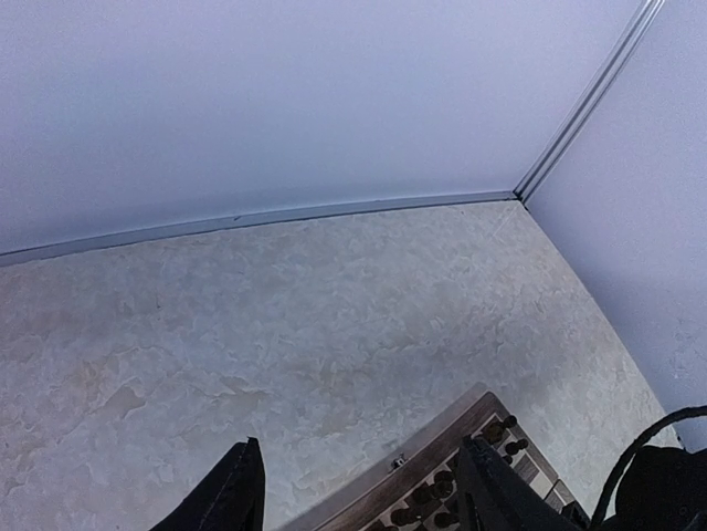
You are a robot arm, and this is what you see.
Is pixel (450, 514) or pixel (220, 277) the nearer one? pixel (450, 514)
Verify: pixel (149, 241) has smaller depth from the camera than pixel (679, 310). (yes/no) yes
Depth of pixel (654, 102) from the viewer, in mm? 538 millimeters
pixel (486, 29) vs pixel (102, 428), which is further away pixel (486, 29)
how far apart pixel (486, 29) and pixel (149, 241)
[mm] 514 millimeters
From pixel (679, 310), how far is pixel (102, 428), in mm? 904 millimeters
